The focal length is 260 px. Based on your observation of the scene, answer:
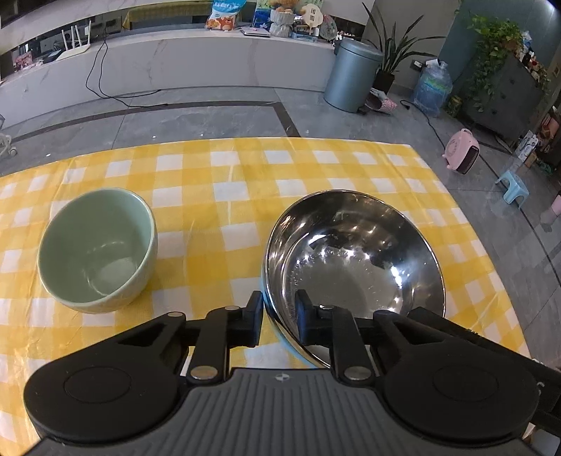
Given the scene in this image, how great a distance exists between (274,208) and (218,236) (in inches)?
2.63

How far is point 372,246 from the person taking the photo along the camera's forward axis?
0.647 ft

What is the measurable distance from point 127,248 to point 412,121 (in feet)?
6.105

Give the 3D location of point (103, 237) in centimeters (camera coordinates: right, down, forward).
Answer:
(-15.3, 0.3, 18.8)

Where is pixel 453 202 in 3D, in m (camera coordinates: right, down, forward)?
(0.275, -0.049, 0.350)

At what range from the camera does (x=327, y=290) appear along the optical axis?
0.181 metres

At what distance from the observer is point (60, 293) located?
12.4 cm

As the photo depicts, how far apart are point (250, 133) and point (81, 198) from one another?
95.3cm

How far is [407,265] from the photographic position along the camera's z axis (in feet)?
0.612

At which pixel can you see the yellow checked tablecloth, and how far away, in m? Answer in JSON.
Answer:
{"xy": [245, 168], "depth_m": 0.294}

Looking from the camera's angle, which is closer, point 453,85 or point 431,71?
point 431,71

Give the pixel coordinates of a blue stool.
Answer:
[512, 188]

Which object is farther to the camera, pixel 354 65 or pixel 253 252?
pixel 354 65

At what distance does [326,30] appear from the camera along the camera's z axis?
1.227 metres

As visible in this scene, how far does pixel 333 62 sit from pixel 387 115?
0.492 metres

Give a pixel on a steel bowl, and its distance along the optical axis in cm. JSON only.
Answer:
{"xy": [351, 253], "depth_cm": 19.7}

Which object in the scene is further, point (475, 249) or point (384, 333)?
point (475, 249)

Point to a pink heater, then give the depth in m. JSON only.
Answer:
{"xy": [461, 156], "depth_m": 1.139}

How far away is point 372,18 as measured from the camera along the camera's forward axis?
120.9 centimetres

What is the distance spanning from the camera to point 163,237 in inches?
8.76

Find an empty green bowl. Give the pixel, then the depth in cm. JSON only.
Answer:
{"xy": [95, 249], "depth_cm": 18.4}

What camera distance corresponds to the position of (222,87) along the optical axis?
4.167 feet

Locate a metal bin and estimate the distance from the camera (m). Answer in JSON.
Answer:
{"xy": [351, 74], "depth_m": 1.174}
